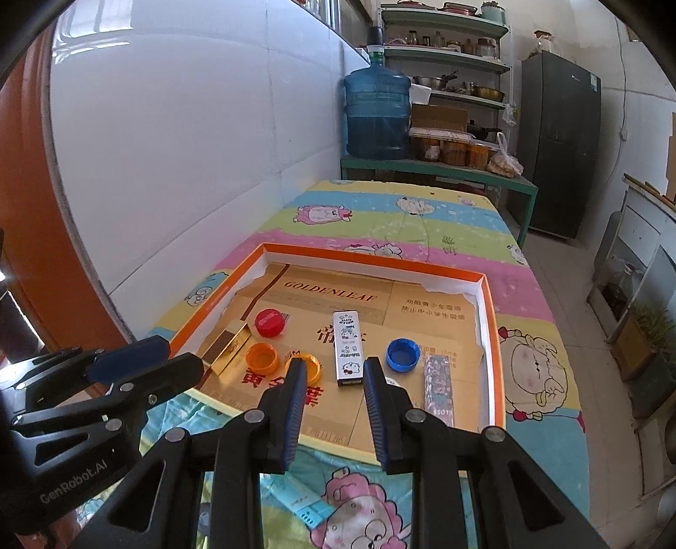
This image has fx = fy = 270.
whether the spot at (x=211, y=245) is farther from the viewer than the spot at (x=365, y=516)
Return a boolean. True
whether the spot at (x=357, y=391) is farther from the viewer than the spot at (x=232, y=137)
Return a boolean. False
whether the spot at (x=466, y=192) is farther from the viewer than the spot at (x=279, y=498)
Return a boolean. True
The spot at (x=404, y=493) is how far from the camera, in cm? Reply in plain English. That's 13.3 cm.
